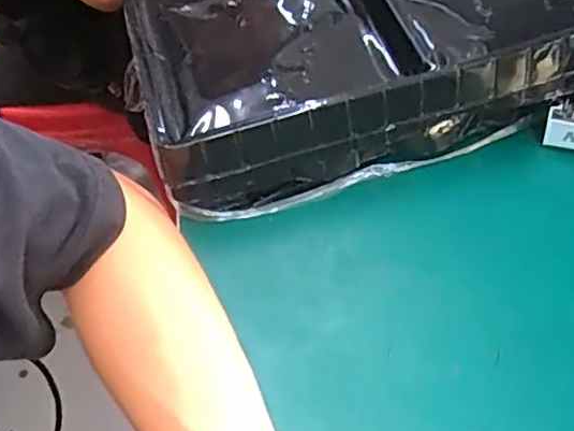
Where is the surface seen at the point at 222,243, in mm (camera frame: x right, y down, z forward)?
(-43, 19, 420)

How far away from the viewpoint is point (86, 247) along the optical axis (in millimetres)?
349

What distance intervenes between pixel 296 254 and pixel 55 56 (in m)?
0.55

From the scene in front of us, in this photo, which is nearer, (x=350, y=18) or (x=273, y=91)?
(x=273, y=91)

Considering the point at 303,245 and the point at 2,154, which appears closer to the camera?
the point at 2,154

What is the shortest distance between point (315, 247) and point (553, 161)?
0.18 meters

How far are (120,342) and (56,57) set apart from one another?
589 millimetres

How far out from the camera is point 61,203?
327mm

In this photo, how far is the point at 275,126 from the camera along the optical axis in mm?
391

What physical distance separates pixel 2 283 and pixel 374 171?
0.834ft

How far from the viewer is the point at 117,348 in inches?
13.20

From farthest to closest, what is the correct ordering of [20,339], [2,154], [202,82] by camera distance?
[202,82], [20,339], [2,154]

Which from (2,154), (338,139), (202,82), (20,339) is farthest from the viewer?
(202,82)

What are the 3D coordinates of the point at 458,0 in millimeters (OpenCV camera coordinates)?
(140, -176, 507)

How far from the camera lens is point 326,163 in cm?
42.5

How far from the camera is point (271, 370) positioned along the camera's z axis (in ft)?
1.22

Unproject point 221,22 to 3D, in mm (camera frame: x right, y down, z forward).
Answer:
(-55, -161, 516)

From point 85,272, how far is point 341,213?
18.1 centimetres

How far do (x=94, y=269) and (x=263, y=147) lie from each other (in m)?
0.13

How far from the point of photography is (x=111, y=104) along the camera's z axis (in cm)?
87.7

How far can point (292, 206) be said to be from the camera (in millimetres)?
439

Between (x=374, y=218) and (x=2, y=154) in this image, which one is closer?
(x=2, y=154)

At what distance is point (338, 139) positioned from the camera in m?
0.41
